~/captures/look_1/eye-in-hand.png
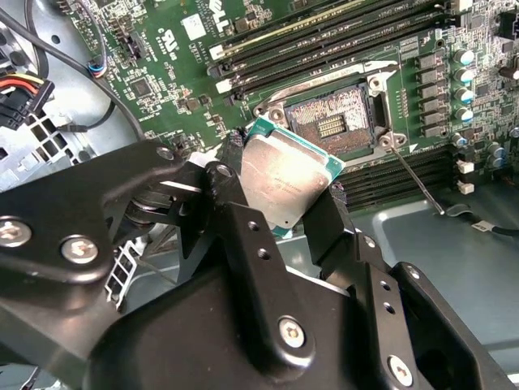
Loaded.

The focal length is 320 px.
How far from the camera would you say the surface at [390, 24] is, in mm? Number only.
198
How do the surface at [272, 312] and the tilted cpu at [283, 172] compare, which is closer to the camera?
surface at [272, 312]
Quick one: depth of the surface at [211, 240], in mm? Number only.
95
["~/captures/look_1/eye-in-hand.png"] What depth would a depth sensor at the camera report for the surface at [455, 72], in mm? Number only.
215
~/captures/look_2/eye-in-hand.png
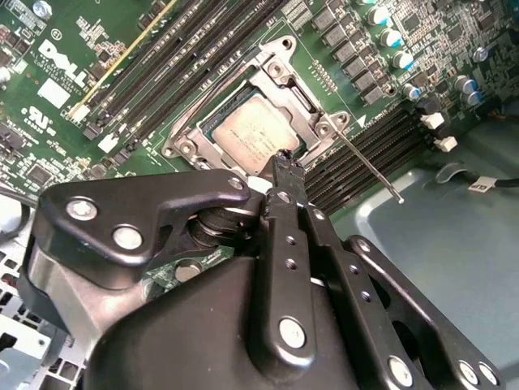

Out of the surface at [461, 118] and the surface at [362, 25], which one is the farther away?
surface at [461, 118]
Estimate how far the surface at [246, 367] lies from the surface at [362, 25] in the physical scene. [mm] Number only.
175
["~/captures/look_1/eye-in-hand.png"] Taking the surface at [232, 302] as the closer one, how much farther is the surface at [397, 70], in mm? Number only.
144
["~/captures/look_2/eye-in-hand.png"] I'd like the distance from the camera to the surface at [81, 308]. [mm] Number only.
63
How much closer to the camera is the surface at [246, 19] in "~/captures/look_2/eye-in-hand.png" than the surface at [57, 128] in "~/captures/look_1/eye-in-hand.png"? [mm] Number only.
81
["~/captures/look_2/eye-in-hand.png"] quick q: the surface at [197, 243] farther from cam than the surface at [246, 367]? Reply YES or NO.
YES
